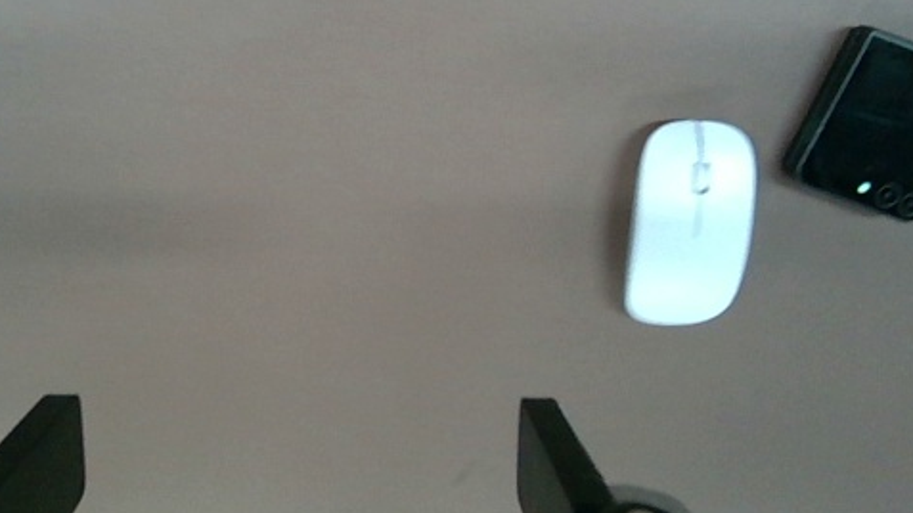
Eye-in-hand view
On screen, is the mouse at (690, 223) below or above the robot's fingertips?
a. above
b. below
a
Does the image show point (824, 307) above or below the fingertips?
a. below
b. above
b
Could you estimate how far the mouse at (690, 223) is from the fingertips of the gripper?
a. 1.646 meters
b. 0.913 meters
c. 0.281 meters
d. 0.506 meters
c
